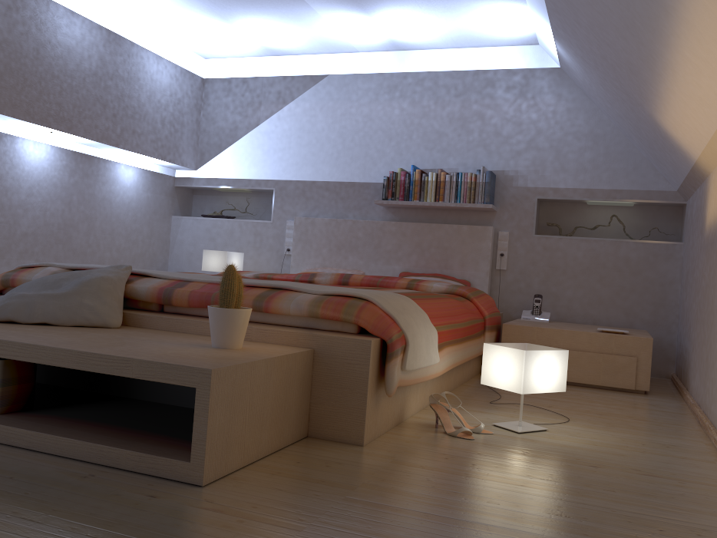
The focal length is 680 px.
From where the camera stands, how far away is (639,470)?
2.25 metres

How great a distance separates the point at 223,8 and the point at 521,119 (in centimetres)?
233

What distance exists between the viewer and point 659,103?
3.40m

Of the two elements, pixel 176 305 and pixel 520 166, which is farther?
pixel 520 166

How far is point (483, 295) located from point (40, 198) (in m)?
3.13

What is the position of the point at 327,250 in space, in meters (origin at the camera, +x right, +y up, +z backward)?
(-0.25, 0.15, -5.54)

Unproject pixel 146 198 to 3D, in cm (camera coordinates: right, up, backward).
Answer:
(-182, 61, -584)

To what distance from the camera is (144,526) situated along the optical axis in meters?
1.48

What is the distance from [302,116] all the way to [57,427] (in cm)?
415

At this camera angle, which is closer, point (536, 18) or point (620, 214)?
point (536, 18)

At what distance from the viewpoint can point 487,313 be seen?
4.08 meters

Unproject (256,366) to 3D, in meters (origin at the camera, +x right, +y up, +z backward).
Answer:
(-0.30, -0.28, -1.99)

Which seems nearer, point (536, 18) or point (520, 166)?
point (536, 18)

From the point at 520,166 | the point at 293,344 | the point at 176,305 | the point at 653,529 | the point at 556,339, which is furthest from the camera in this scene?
the point at 520,166

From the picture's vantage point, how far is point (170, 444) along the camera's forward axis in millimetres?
1933

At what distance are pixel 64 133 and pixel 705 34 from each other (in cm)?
402

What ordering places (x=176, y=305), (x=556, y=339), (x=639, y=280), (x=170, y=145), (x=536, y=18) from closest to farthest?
1. (x=176, y=305)
2. (x=556, y=339)
3. (x=536, y=18)
4. (x=639, y=280)
5. (x=170, y=145)

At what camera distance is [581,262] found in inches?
195

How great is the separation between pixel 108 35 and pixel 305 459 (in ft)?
13.3

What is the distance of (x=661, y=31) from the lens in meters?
2.60

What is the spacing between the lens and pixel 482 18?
15.3ft

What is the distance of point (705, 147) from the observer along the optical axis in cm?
329

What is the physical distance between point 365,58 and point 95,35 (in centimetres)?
206
